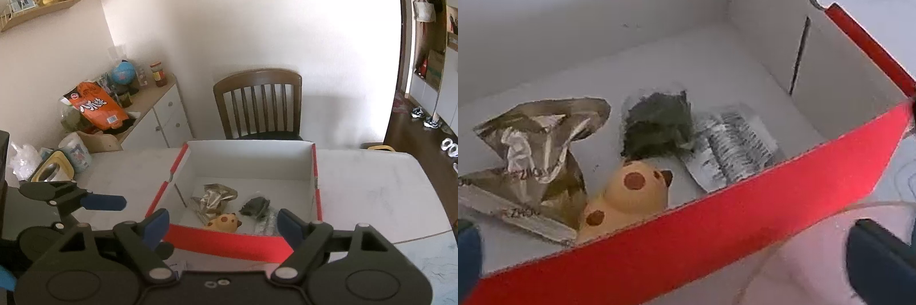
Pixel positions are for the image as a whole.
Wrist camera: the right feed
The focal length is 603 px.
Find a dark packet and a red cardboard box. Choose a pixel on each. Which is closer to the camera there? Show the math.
Dark packet: at (658, 119), depth ~ 40.1 cm
Red cardboard box: at (672, 271), depth ~ 32.2 cm
Comparison: 32.2 < 40.1
Answer: red cardboard box
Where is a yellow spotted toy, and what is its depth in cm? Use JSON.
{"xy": [626, 196], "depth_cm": 33.4}
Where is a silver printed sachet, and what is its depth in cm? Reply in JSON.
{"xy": [731, 145], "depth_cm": 40.9}
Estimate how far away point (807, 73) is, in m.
0.427
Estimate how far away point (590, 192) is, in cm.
39.5
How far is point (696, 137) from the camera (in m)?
0.415
